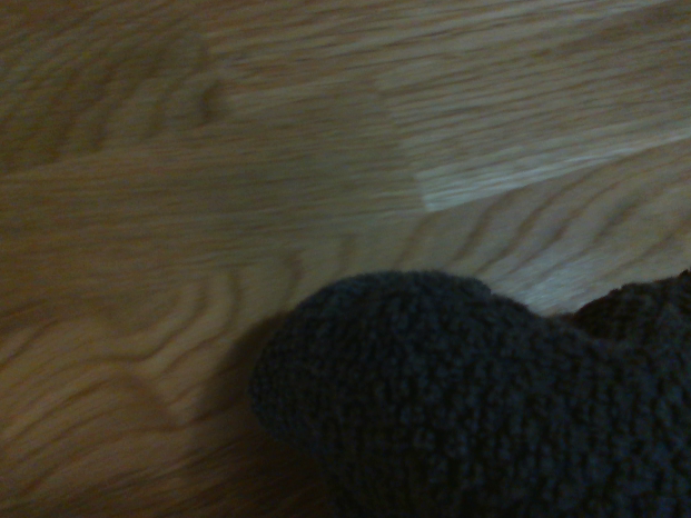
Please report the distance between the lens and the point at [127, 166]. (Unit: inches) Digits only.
8.4
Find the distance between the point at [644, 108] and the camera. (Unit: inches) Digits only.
8.8
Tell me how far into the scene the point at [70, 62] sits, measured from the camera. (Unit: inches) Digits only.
8.5
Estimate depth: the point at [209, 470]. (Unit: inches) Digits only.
7.5
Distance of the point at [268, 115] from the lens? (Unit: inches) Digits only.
8.5
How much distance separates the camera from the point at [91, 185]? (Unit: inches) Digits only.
8.3
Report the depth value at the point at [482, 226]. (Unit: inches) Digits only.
8.3
